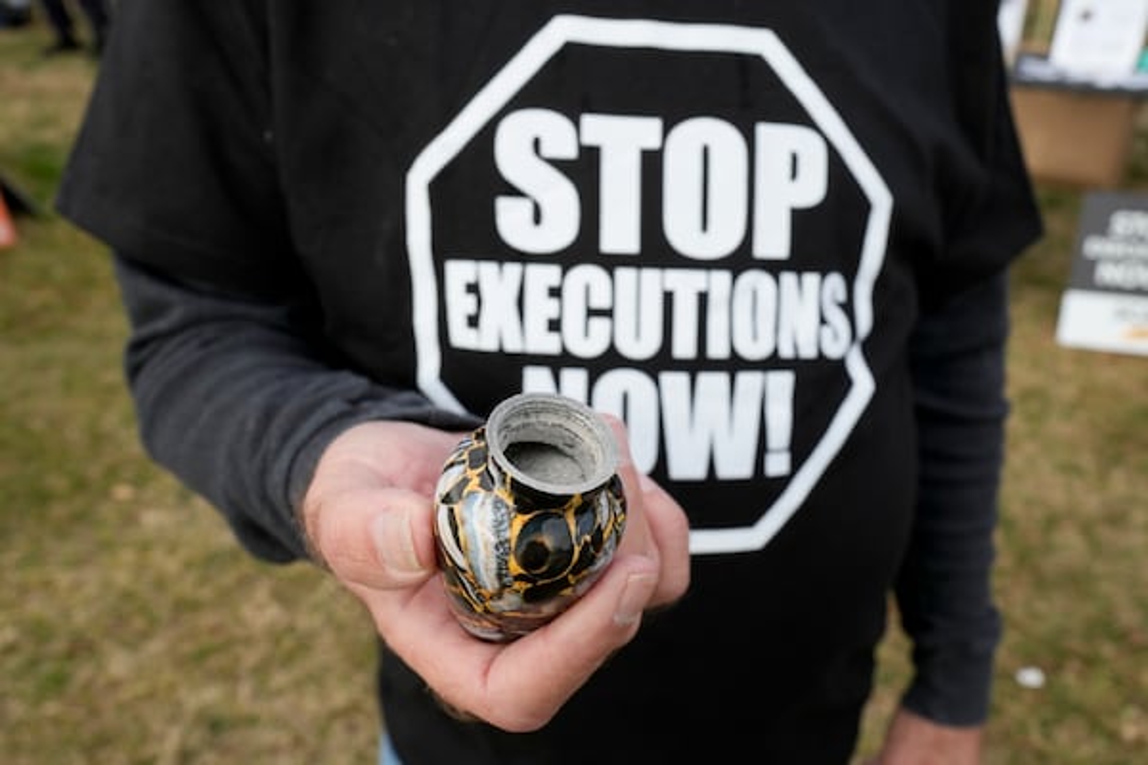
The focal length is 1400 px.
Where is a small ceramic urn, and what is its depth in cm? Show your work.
Pixel: (527, 513)
Endpoints: (486, 639), (567, 398)
Apparent size = √((567 - 486)² + (639 - 398)²) = 254 px
True size ≈ 7.0 cm
Distance = focal length · true size / apparent size = 1400 · 7.0 / 254 = 38.6 cm
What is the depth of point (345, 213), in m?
0.46
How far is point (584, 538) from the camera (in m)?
0.38
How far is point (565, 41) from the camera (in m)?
0.44
